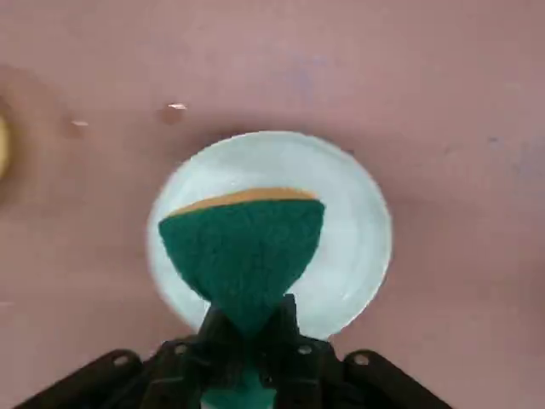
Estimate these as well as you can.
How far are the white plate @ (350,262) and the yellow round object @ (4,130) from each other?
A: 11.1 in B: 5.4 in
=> A
